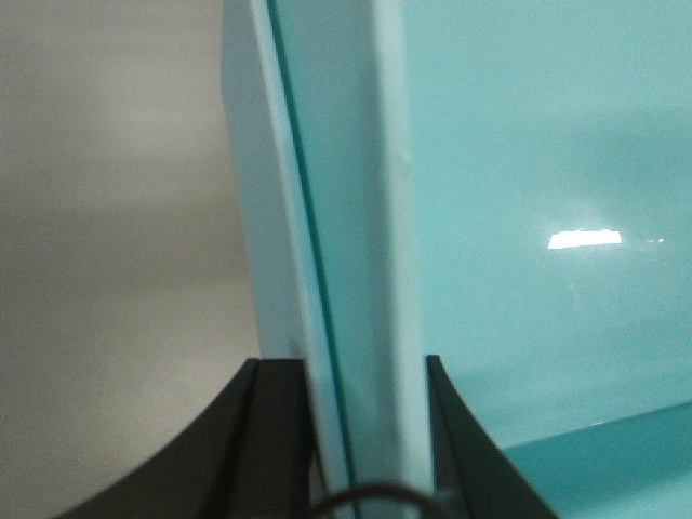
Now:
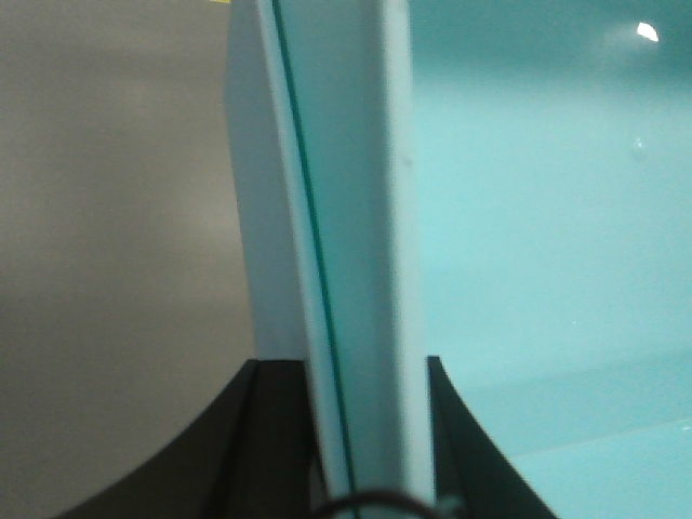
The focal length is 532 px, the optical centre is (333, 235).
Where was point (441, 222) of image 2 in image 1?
[460, 172]
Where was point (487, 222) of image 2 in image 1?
[510, 172]
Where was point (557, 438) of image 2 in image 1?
[579, 406]
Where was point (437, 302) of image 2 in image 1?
[454, 260]
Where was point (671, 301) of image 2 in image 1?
out of view
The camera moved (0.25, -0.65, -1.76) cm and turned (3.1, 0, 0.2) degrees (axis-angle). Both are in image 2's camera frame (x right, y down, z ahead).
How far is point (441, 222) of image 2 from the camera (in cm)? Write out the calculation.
In image 1: (460, 172)
Lens distortion: small
Corrected for the turn = (460, 172) rotated by (-3.1, 0, -0.2) degrees = (459, 201)
Shift in y = 201 − 222 = -21 px
Pixels from centre = 201 − 235 = -34 px
Depth = (focal length × move down − pixels from centre × move ahead) / shift = (532 × (-0.65) − (-34) × (-1.76)) / (-21) = (-345.8 − 59.84) / (-21) = -405.64 / (-21) = 19.3 cm
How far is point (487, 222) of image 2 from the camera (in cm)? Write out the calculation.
In image 1: (510, 172)
Lens distortion: small
Corrected for the turn = (510, 172) rotated by (-3.1, 0, -0.2) degrees = (509, 200)
Shift in x = 509 − 487 = 22 px
Pixels from centre = 509 − 333 = 176 px
Depth = (focal length × move right − pixels from centre × move ahead) / shift = (532 × 0.25 − 176 × (-1.76)) / 22 = (133 − (-309.76)) / 22 = 442.76 / 22 = 20.1 cm
